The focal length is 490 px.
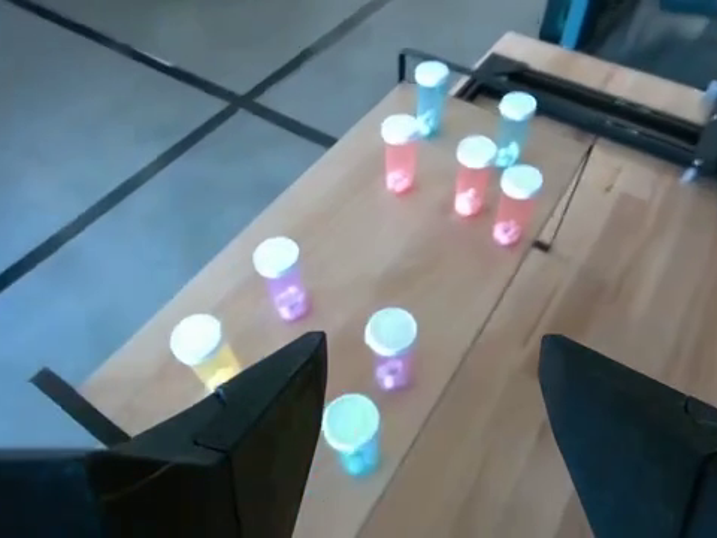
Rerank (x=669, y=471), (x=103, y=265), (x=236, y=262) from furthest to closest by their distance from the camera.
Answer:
(x=103, y=265) → (x=236, y=262) → (x=669, y=471)

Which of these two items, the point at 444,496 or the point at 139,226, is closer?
the point at 444,496

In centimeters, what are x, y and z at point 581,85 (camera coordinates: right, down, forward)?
(33.0, -27.1, 68.8)

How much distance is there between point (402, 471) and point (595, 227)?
35.7 cm

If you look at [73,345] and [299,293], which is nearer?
[299,293]

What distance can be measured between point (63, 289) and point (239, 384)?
1.784 metres

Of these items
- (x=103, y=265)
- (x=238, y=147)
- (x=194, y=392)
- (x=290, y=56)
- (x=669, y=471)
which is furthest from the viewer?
(x=290, y=56)

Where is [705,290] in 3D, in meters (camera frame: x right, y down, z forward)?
(0.375, 0.023, 0.488)

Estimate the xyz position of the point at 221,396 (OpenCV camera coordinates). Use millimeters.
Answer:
(-20, 19, 75)

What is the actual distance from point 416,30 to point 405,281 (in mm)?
2462

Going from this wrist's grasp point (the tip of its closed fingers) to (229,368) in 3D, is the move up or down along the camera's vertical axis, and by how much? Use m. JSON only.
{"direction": "down", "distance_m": 0.039}

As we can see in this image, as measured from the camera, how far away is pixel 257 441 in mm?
65

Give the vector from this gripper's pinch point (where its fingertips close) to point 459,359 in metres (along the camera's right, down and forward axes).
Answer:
(0.046, 0.039, 0.201)

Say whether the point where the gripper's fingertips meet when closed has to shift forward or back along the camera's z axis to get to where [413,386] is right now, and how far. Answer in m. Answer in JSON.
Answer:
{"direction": "forward", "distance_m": 0.192}

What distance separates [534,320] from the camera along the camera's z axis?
48.6 centimetres

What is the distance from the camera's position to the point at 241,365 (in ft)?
1.044

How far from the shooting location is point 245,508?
62 mm

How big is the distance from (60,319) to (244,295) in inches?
57.32

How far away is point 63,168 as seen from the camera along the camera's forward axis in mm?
1961

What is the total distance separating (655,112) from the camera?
0.641m

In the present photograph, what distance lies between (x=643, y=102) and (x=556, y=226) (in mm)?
294

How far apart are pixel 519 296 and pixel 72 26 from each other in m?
3.009

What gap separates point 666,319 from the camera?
47.3 cm

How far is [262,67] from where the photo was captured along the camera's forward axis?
2.316m

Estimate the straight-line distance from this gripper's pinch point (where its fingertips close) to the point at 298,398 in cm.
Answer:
4.0

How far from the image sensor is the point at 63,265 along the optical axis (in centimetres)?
166.9

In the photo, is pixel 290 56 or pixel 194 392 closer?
pixel 194 392
